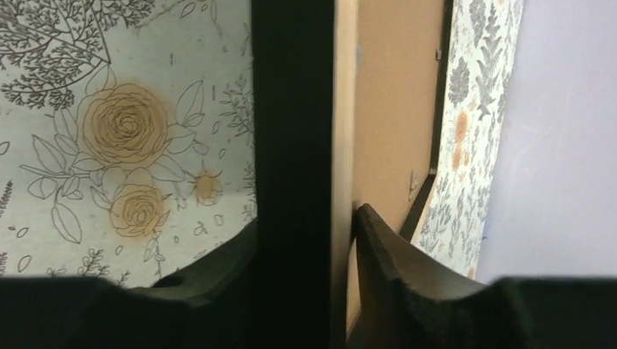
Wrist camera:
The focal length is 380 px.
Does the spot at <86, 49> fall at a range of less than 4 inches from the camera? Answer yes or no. No
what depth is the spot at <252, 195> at 9.4 inches
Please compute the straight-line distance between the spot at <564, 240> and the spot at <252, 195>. 21.5 inches
